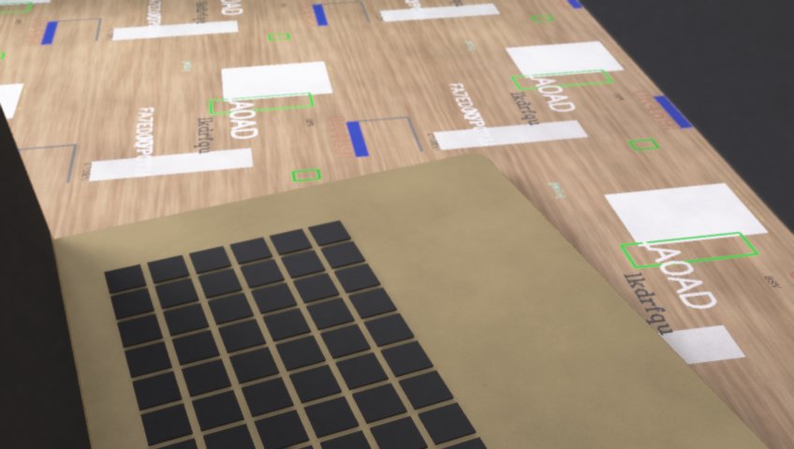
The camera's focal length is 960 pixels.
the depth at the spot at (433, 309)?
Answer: 40.8 cm
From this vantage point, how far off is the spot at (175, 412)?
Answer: 35.6 cm
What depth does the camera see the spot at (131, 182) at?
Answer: 51.7 cm
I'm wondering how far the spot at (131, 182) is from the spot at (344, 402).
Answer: 21.7 cm
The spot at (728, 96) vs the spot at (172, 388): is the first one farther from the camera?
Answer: Yes
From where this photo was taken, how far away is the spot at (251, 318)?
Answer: 40.3 cm
